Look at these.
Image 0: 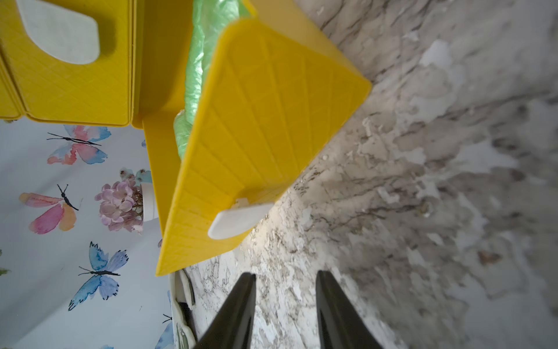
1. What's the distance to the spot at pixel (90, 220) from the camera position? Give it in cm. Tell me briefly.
51.4 cm or so.
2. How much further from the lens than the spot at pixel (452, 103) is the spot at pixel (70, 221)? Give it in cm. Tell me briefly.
By about 42.7 cm.
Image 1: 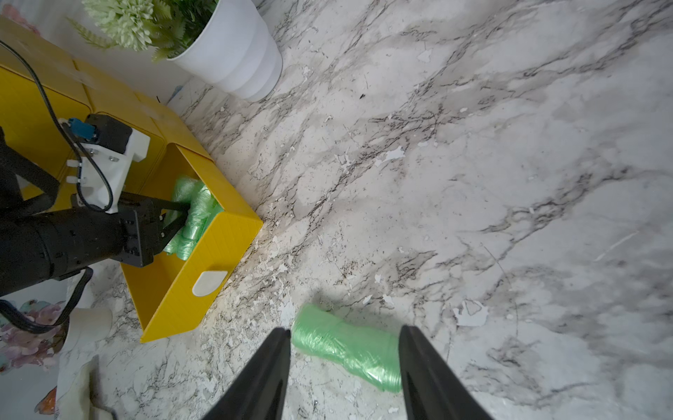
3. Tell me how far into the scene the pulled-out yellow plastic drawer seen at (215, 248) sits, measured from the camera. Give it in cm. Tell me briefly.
About 27.9 cm from the camera.
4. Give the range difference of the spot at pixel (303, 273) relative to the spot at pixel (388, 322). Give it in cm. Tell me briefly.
5.2 cm behind.
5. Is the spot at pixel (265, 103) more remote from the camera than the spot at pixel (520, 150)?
yes
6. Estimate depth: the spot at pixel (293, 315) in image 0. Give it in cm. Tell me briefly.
Close to 13.5 cm.
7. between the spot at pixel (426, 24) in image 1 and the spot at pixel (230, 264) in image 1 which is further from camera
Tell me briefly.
The spot at pixel (230, 264) in image 1.
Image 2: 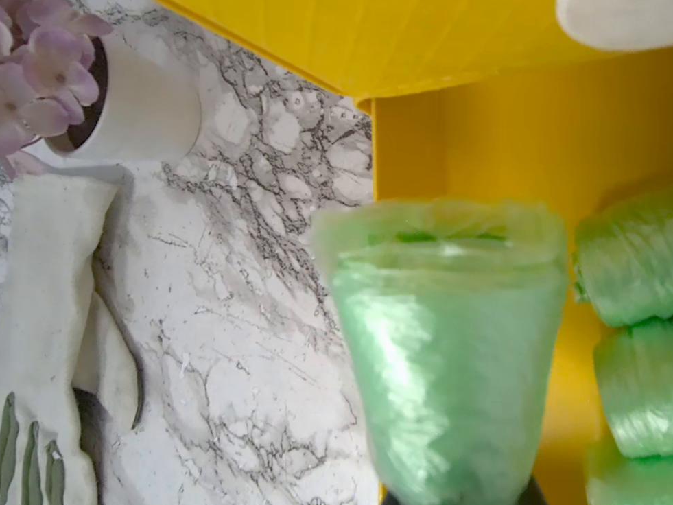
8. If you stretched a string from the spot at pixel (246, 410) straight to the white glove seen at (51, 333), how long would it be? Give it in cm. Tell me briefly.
Roughly 15.7 cm.
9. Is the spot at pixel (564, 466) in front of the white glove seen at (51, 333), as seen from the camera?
yes
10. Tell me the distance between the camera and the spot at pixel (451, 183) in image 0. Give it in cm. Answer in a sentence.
I'd estimate 6.8 cm.
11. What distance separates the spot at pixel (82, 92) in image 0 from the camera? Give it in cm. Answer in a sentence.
The depth is 16.9 cm.
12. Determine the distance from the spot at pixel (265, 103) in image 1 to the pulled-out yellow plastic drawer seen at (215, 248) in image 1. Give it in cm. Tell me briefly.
roughly 21.8 cm
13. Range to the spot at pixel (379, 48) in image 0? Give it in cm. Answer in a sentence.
It's 8.5 cm away.
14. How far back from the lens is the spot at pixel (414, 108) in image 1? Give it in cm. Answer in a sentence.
That's 25.2 cm.
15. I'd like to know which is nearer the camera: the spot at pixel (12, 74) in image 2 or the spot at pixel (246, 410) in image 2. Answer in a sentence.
Pretty sure it's the spot at pixel (12, 74) in image 2.
